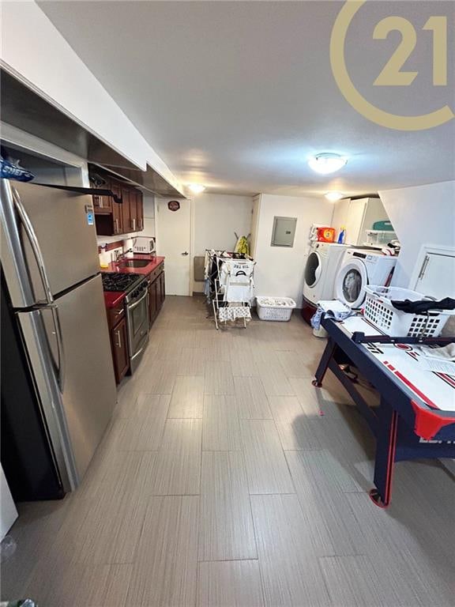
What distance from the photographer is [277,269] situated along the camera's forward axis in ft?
15.5

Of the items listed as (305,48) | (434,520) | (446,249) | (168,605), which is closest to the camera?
(305,48)

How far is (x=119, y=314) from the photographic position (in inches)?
90.7

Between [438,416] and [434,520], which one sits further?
[434,520]

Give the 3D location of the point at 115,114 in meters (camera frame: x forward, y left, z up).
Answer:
(1.39, 0.66, 1.11)

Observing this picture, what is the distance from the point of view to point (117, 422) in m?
2.01

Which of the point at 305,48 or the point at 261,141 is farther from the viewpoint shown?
the point at 261,141

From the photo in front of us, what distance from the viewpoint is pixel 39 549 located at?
1221 mm

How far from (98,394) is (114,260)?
8.19ft

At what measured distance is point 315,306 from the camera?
162 inches

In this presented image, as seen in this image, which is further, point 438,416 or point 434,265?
point 434,265

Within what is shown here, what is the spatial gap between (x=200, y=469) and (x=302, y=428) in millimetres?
931

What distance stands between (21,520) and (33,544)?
0.18 m

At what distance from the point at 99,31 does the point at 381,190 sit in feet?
11.8

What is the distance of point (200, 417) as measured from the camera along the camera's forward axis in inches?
83.0

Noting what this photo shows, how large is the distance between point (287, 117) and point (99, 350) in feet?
6.35

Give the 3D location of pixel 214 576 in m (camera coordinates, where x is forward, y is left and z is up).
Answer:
(1.16, 0.06, -1.35)

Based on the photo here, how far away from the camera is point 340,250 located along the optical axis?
3770 mm

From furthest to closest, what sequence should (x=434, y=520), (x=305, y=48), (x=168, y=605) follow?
(x=434, y=520) > (x=168, y=605) > (x=305, y=48)

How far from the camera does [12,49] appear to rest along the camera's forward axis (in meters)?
0.72

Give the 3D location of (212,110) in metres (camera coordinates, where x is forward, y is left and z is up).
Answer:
(1.30, 0.08, 1.07)

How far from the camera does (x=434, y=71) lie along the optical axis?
0.85 meters

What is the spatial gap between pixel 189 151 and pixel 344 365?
2909 millimetres
